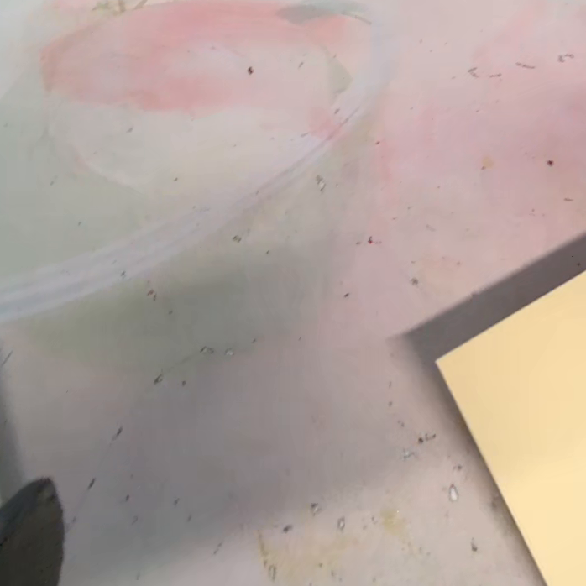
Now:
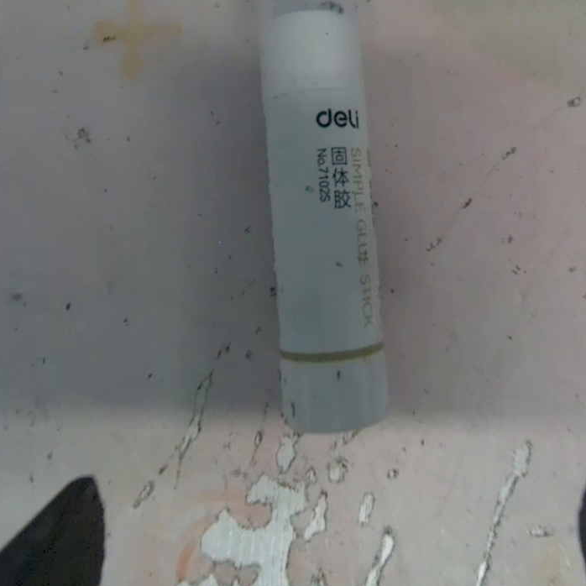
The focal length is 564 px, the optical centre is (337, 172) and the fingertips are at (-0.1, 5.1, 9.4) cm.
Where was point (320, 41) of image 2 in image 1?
out of view
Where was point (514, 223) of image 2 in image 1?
[128, 484]
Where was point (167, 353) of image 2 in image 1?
out of view
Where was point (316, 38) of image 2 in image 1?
out of view
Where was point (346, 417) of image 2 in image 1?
out of view
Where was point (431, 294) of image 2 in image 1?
[74, 567]
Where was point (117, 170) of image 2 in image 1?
out of view
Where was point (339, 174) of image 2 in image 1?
out of view
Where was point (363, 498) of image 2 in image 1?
out of view
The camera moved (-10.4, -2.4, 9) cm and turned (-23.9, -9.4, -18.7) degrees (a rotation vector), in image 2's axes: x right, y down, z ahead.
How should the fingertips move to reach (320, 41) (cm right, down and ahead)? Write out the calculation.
Match in image 1: out of view, so can't triangulate
Estimated depth ≈ 13.3 cm
Right of the camera ≈ -0.4 cm
Down from the camera ≈ -2.9 cm
From the fingertips = (right, down, depth) - fingertips = (-0.4, -2.9, 13.3) - (-0.1, 5.1, 9.4) = (-0.3, -8.0, 3.9) cm
Would the fingertips close on that exact spot? no
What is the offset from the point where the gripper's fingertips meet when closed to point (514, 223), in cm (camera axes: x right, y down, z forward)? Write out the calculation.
Match in image 1: (128, 484)
Lens distortion: small
Without the rotation = (128, 484) rotated by (23.9, 9.4, 18.7) degrees = (203, 163)
Shift in x = 203 - 514 = -311 px
Pixels from centre = 203 - 337 = -134 px
Depth = (focal length * move right - pixels from centre * move ahead) / shift = (564 * (-10.4) - (-134) * 9) / (-311) = (-5865.6 - (-1206)) / (-311) = -4659.6 / (-311) = 15.0 cm
Right of the camera = (x - centre x) * depth / focal length = (514 - 337) * 15.0 / 564 = 4.7 cm
Down from the camera = (y - centre y) * depth / focal length = (223 - 172) * 15.0 / 564 = 1.4 cm
From the fingertips = (right, down, depth) - fingertips = (4.7, 1.4, 15.0) - (-0.1, 5.1, 9.4) = (4.8, -3.7, 5.6) cm
Would the fingertips close on that exact spot? no
